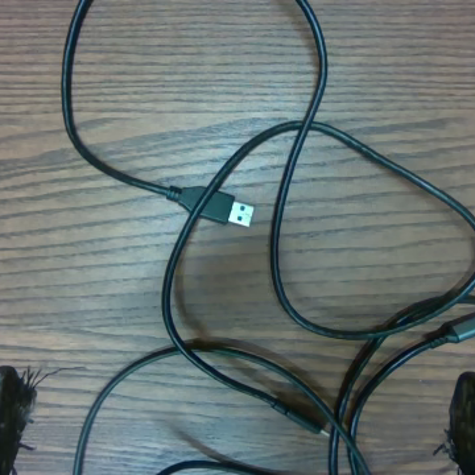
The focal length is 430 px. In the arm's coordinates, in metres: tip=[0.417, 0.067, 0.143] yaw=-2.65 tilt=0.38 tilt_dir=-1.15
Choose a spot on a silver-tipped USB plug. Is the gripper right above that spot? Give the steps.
Silver-tipped USB plug: pixel (224, 209)
Where the gripper would land: (239, 284)
Offset right in the picture ≈ -0.008 m
Offset up in the picture ≈ 0.042 m
Picture right, in the arm's axes = (cos(yaw), sin(yaw)) = (cos(-2.65), sin(-2.65)) = (-0.882, -0.472)
Picture up, in the arm's axes = (-sin(yaw), cos(yaw)) = (0.472, -0.882)
Move = offset right × picture right + offset up × picture up = -0.008 × (-0.882, -0.472) + 0.042 × (0.472, -0.882) = (0.027, -0.033) m
New position = tip + move = (0.417, 0.067) + (0.027, -0.033) = (0.444, 0.034) m
Length of the move = √(0.027² + (-0.033)²) = 0.043 m
Lined up (within 0.02 m)? 0.043 ≥ 0.02, so no
